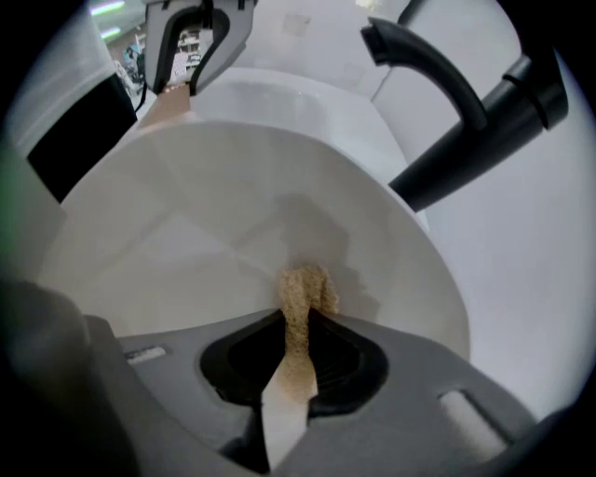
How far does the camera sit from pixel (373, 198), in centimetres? 11.5 centimetres
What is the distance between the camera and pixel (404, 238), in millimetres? 103 millimetres
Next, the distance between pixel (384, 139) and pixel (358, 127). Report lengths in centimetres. 4.8 centimetres
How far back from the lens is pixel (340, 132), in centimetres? 16.8 centimetres
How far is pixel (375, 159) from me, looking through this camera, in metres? 0.157 metres
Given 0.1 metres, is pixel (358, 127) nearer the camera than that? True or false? false
